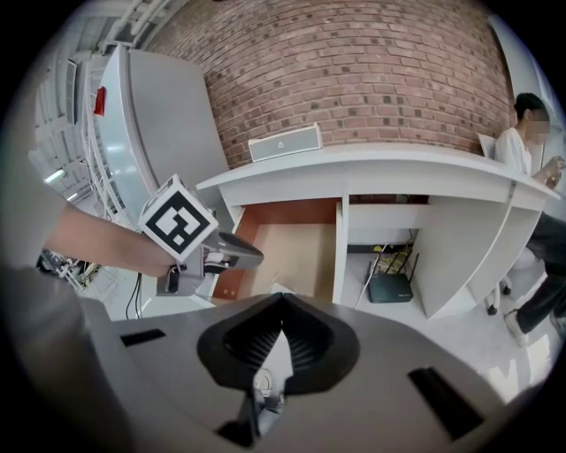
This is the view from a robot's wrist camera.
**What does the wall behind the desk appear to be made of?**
It appears to be made of reddish-brown bricks.

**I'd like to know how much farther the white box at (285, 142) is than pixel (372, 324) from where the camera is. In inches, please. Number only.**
13.0

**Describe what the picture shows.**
A wide-angle gripper camera looks at a white desk with an open drawer, while an arm holds another gripper with a square marker on the left and a person is at the far right.

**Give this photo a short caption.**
Gripper view of an open drawer

